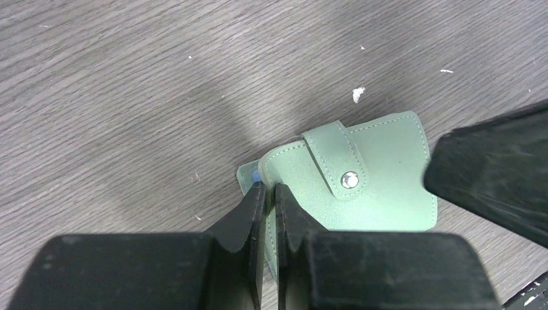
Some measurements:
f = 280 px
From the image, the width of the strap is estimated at 24 mm.
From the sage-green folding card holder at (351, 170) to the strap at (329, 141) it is 20 mm.
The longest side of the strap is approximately 43 mm.
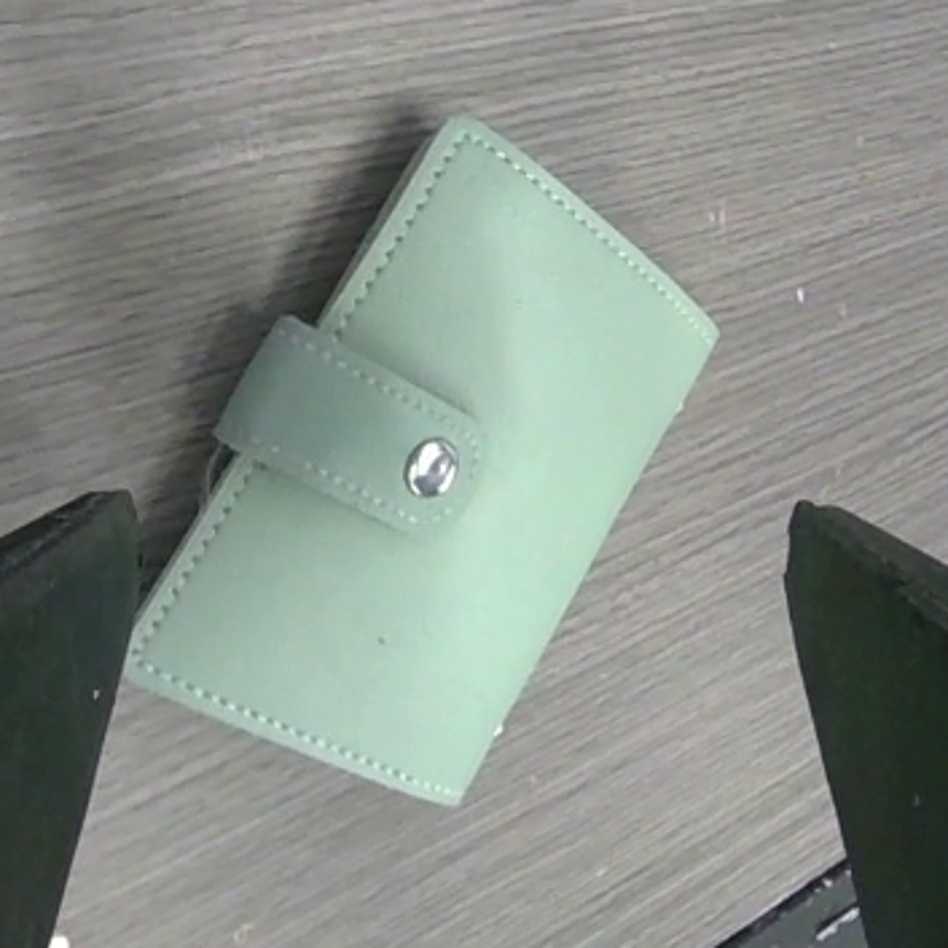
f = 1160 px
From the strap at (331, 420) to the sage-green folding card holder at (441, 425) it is 19 mm.
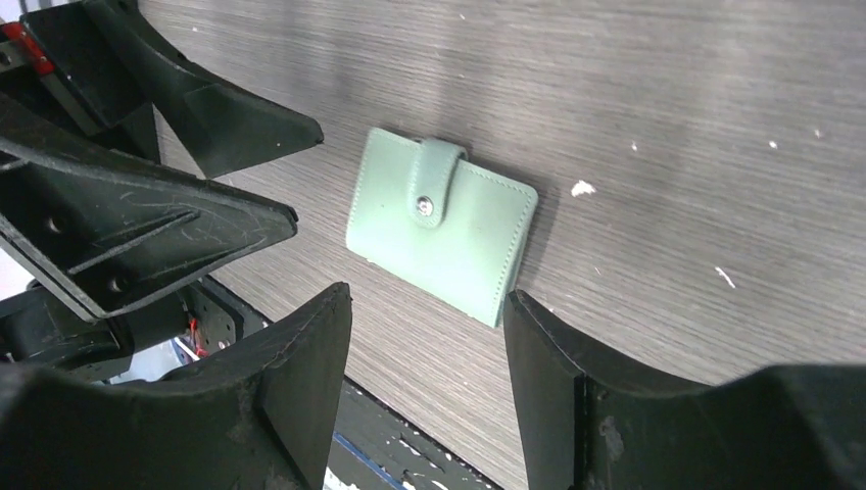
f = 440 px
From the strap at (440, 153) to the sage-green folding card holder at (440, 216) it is 31 mm.
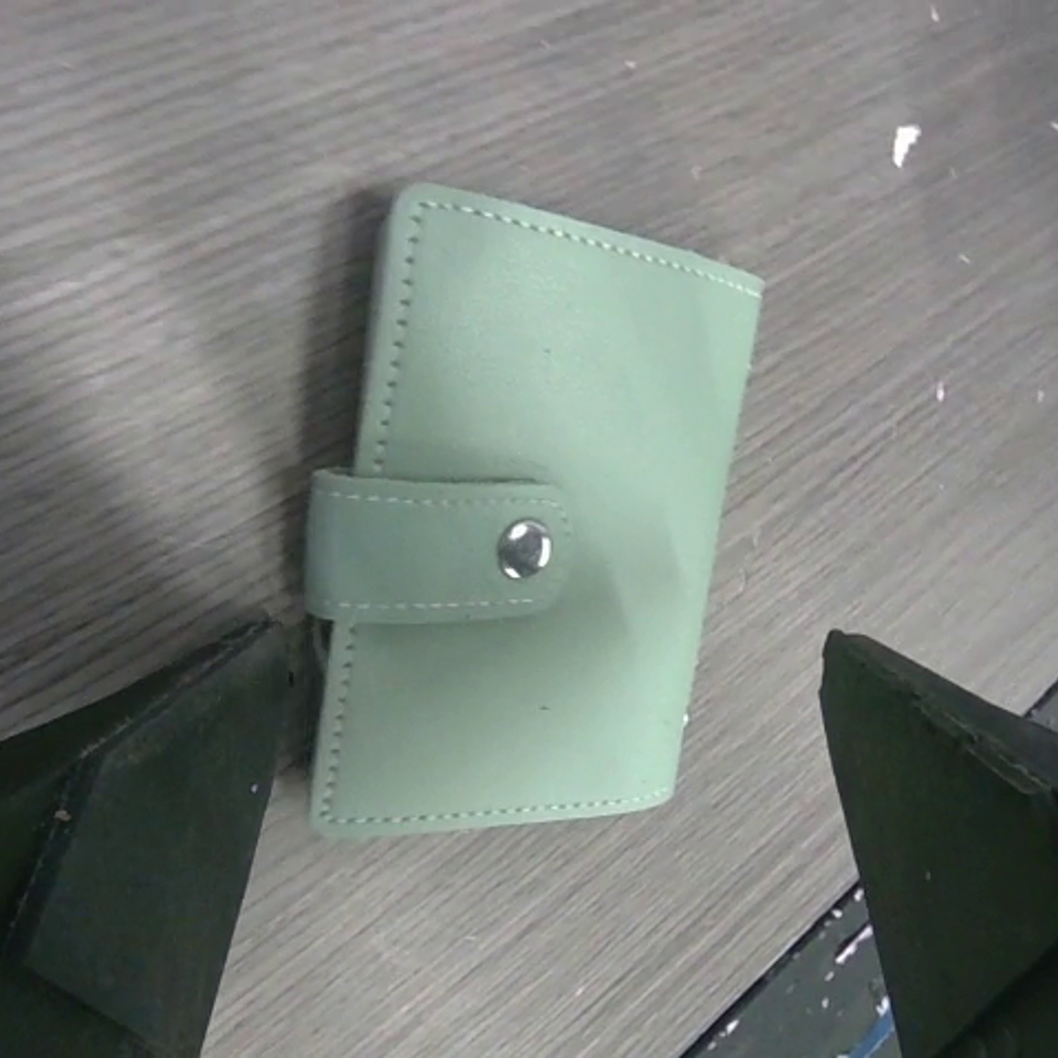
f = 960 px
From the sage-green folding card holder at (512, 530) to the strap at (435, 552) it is 13 mm.
